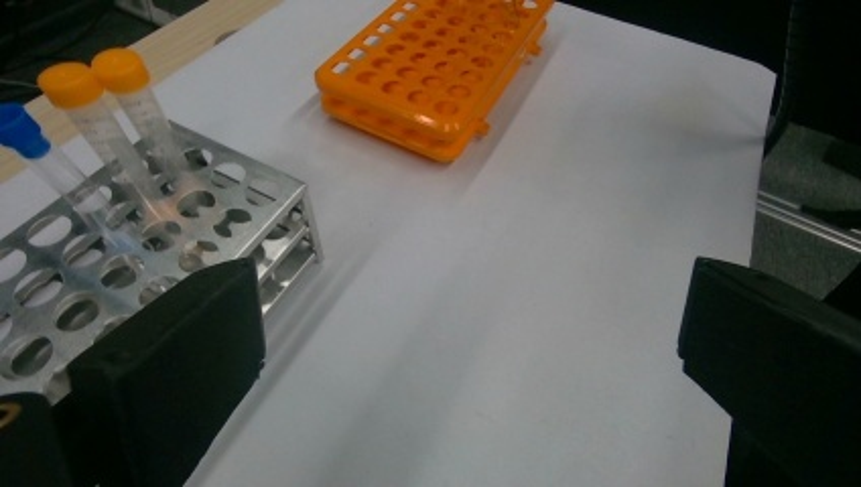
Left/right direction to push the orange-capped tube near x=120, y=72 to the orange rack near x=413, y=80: right.
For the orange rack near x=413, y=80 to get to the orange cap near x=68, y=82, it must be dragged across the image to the left.
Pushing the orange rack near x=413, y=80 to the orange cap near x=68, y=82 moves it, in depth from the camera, closer
